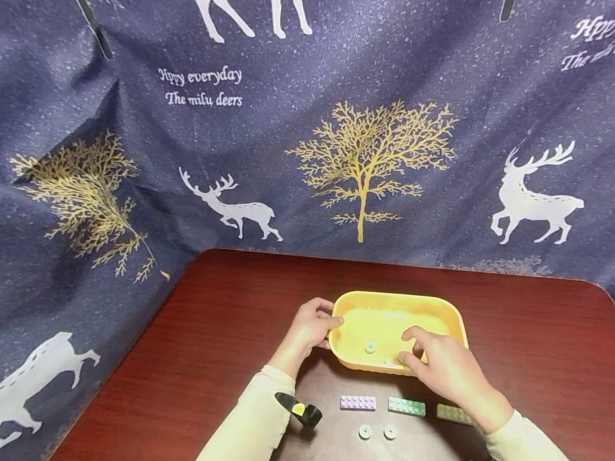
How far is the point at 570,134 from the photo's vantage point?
46.1cm

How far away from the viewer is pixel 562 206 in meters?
0.540

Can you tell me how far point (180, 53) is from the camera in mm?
451

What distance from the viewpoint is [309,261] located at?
82.5cm

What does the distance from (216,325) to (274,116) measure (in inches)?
19.45

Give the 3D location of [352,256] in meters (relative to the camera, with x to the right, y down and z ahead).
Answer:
(0.117, 0.075, 0.763)

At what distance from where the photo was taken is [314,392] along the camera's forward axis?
530 mm

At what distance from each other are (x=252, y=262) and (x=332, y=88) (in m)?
0.556

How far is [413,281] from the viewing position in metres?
0.718

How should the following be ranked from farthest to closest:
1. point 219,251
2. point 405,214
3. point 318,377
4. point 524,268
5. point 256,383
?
point 219,251 → point 524,268 → point 405,214 → point 318,377 → point 256,383

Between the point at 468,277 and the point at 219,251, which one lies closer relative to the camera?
the point at 468,277

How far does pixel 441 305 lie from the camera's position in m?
0.560

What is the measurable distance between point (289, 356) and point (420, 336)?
8.20 inches

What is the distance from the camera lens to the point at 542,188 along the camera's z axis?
0.526 m

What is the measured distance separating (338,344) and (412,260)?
295 millimetres

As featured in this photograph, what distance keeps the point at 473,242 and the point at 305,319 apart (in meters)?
0.421

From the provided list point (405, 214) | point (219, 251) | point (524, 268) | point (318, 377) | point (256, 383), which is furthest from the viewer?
point (219, 251)

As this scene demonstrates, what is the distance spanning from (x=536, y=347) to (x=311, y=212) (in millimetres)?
529

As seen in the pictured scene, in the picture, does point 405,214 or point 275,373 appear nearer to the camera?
point 275,373

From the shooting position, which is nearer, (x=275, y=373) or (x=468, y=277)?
(x=275, y=373)

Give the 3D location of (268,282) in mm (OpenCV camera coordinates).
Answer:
(-99, 145, 764)

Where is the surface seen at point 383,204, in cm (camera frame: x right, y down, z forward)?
(15.3, -5.8, 59.7)

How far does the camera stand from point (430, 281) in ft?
2.336
